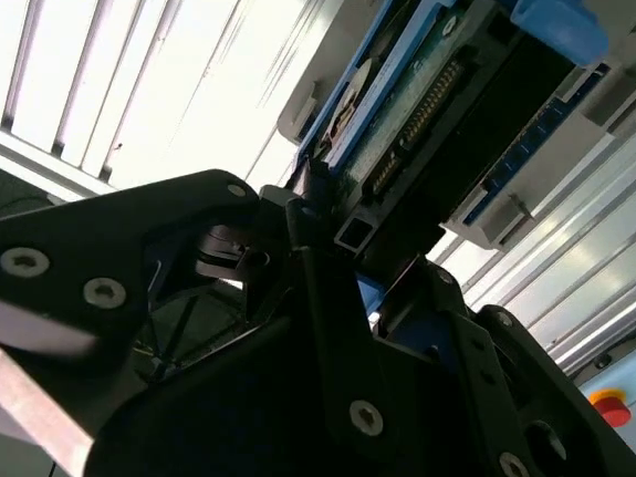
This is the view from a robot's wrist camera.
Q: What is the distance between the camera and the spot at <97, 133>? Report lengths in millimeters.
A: around 342 mm
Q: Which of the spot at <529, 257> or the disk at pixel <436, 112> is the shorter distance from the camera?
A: the disk at pixel <436, 112>
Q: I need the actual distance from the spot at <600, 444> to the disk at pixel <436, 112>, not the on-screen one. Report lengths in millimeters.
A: around 77 mm
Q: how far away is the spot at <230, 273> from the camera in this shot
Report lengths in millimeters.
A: around 108 mm
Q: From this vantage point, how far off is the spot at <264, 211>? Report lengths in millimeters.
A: around 115 mm
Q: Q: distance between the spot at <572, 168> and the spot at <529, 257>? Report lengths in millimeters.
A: around 89 mm
